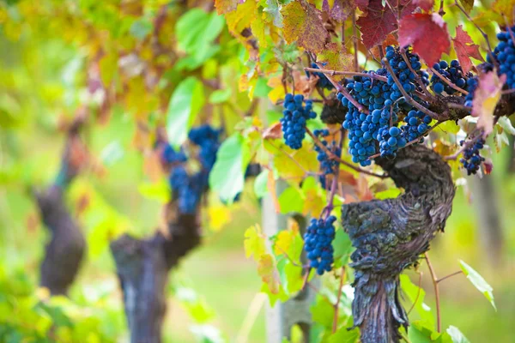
At full length, the green leaf at x=230, y=168 measures close to 0.15 meters.
Measured across, the ripening grape cluster at x=384, y=110 comes to 0.14 meters.
When the green leaf at x=230, y=168 and the ripening grape cluster at x=384, y=110 are compared by camera distance, the farther is the green leaf.
